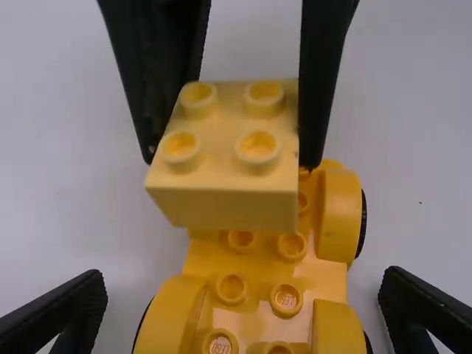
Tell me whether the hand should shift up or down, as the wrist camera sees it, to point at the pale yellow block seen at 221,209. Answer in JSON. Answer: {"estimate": "up"}
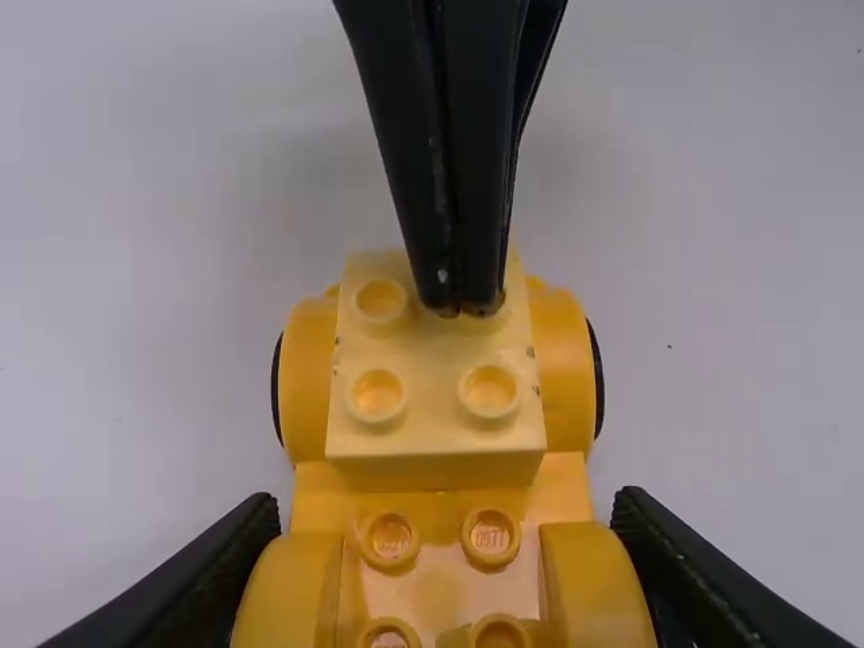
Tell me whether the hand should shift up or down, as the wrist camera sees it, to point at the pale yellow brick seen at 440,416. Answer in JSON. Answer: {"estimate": "up"}
